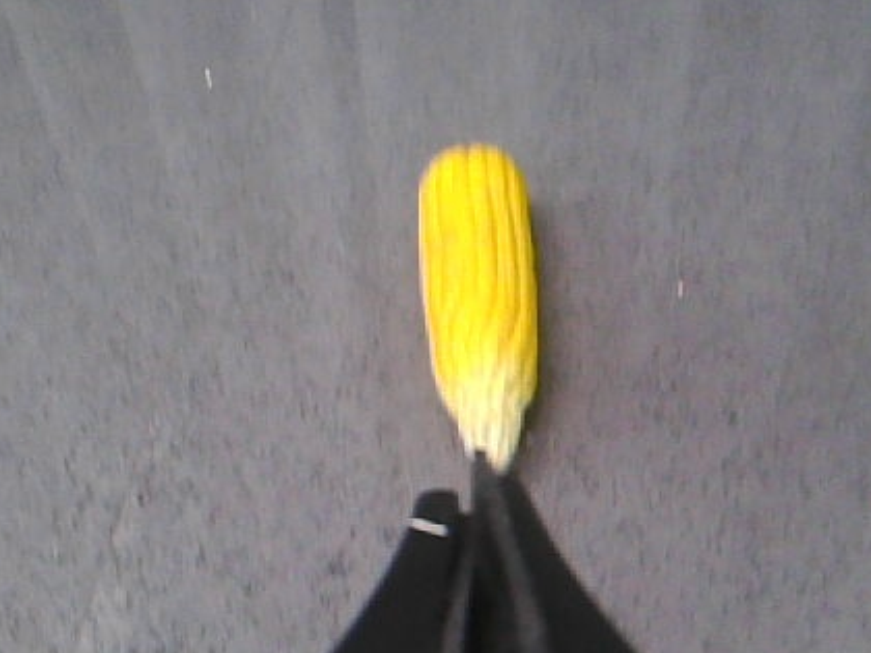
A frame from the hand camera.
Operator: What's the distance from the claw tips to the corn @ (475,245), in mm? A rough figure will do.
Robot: 316 mm.
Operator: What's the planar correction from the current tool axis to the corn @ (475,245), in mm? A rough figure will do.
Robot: Right: 2 mm; down: 64 mm.
